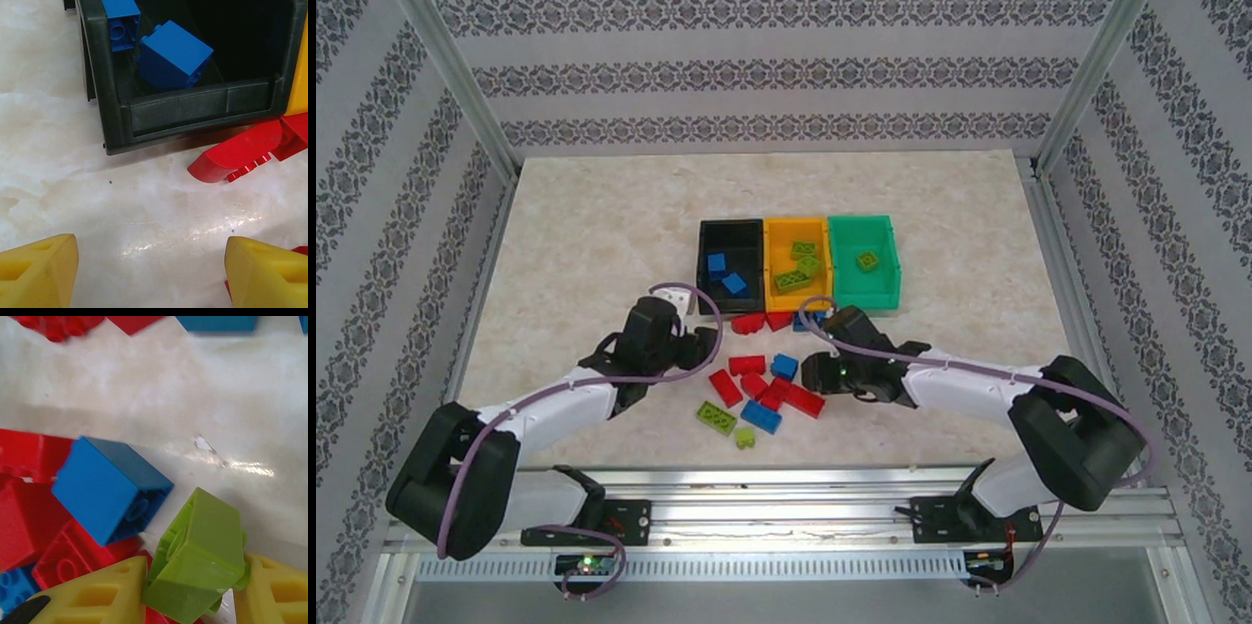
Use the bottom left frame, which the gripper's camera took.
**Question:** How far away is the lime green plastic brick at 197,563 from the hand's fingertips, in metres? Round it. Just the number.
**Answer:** 0.02

